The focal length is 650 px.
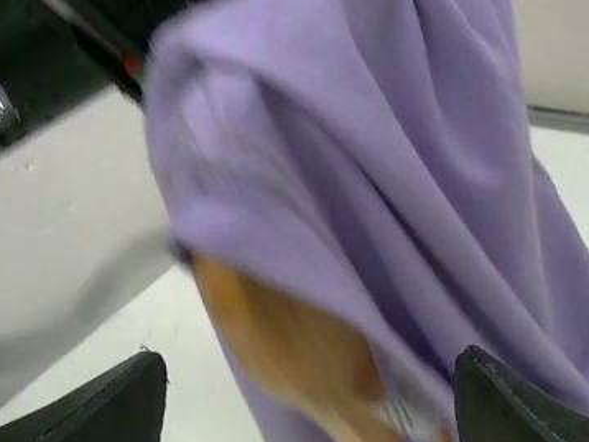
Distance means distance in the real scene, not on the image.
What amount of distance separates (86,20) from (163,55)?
4.0cm

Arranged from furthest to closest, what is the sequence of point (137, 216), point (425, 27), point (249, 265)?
point (137, 216), point (425, 27), point (249, 265)

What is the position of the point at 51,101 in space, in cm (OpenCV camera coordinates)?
(-8.4, -4.1, 23.4)

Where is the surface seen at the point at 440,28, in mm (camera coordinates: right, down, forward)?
(41, -53, 184)

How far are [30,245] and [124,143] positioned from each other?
15.0cm

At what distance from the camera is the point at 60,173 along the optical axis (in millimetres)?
710

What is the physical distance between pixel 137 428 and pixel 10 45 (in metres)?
0.147

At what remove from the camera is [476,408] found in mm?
122

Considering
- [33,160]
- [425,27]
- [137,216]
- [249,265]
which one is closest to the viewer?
[249,265]

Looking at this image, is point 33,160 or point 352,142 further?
point 33,160

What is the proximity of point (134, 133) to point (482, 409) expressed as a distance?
26.68 inches

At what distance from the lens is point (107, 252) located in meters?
0.769

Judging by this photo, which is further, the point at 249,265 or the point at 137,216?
the point at 137,216

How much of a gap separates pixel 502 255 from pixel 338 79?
0.088 metres

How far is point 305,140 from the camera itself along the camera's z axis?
0.508 ft

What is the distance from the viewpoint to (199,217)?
0.146 metres

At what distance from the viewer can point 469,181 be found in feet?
0.621

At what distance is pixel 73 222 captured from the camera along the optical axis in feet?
2.409

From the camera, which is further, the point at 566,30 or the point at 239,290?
the point at 566,30

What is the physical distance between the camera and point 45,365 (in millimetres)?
762

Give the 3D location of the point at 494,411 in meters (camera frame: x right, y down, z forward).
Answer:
(0.035, 0.033, 0.109)

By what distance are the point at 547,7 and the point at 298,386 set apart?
65.1 cm

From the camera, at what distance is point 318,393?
0.174 m
